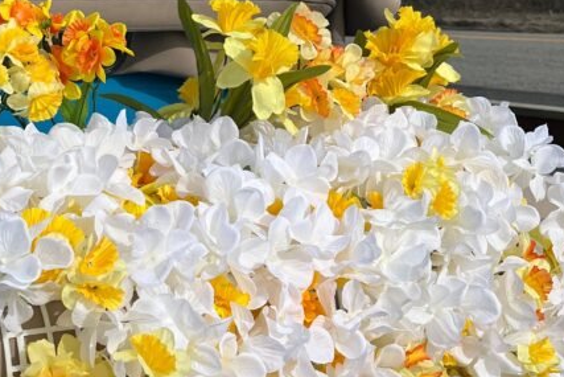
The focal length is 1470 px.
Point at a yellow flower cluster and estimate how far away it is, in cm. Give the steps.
Pixel: (317, 70)
Endpoints: (196, 48), (461, 99)
Span in the image = sqrt((461 - 196)**2 + (99 - 48)**2) = 270 px
True span ~ 25.1 cm
Depth = focal length * true span / span in the image = 1470 * 25.1 / 270 = 136.7 cm
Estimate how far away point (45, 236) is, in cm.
109.0
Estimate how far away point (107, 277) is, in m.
1.097
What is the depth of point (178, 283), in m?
1.129
